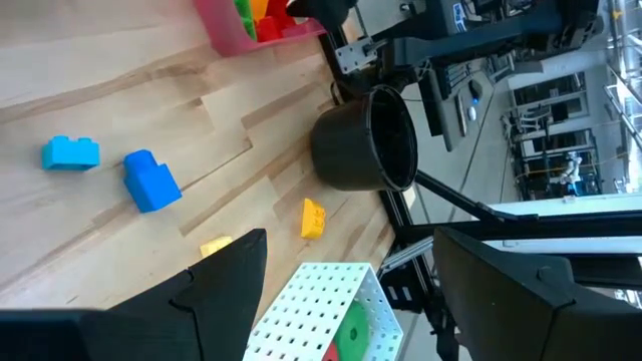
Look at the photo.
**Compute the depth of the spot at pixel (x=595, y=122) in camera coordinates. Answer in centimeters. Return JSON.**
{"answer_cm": 405.4}

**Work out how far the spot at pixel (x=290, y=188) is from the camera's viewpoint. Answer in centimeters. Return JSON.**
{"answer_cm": 51.0}

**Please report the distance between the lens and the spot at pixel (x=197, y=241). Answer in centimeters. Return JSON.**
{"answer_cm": 37.2}

